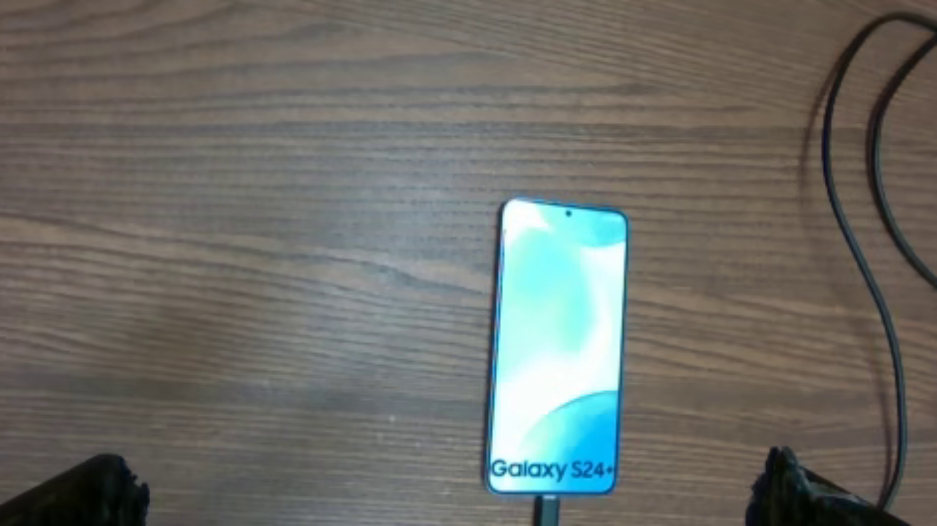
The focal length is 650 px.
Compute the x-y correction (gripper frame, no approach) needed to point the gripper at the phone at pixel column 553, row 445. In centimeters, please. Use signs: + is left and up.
(-5.3, -16.8)
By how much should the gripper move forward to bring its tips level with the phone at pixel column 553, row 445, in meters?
0.198
